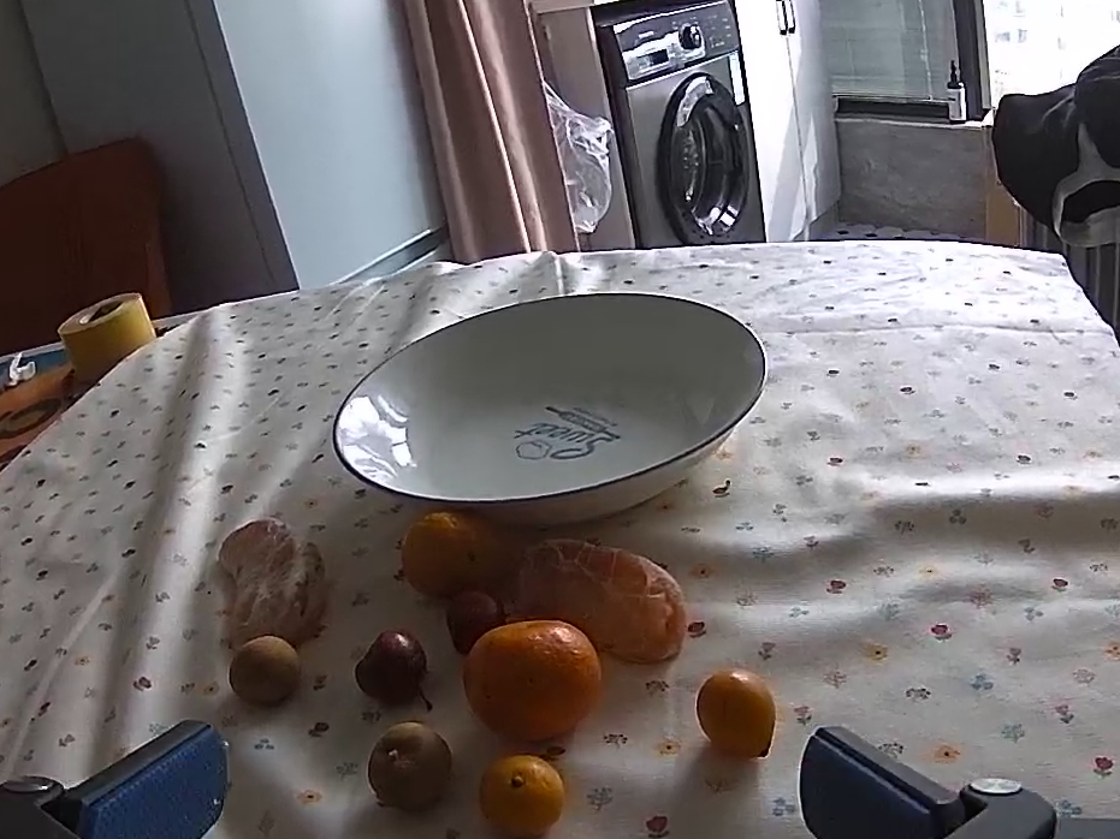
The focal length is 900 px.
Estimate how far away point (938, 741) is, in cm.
25.5
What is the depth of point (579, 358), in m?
0.49
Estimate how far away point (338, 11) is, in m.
1.17
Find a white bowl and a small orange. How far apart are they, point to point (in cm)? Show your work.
White bowl: at (553, 409), depth ≈ 47.1 cm
Small orange: at (520, 793), depth ≈ 25.6 cm
Difference in the image plane ≈ 13.9 cm
Depth difference = 47.1 − 25.6 = 21.5 cm
Distance = √(difference in the image plane² + depth difference²) = √(13.9² + 21.5²) = 25.6 cm
